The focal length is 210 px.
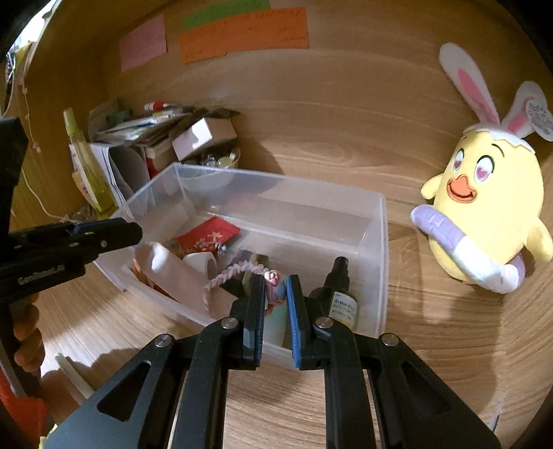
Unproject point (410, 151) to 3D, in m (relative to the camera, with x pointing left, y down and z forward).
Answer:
(-0.191, -0.108, 0.236)

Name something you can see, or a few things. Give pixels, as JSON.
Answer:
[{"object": "braided bracelet", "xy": [221, 276]}]

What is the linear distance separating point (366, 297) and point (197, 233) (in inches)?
7.95

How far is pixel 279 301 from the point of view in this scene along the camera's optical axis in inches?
4.78

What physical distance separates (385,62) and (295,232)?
24.8 centimetres

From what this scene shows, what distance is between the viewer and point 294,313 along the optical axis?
0.272ft

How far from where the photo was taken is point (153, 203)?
232 millimetres

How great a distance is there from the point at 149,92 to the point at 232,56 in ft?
0.649

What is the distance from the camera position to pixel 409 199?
0.924 feet

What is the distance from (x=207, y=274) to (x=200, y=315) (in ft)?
0.220

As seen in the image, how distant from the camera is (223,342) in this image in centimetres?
6.6

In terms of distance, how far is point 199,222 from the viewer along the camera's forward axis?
0.920ft

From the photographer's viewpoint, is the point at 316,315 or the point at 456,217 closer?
the point at 316,315

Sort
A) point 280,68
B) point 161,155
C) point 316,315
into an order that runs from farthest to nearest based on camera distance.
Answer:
1. point 161,155
2. point 280,68
3. point 316,315

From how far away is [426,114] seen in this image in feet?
0.627

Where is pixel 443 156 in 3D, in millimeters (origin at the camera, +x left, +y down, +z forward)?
(-240, -102, 215)

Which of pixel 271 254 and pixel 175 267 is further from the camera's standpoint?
pixel 271 254

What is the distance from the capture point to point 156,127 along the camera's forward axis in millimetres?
233
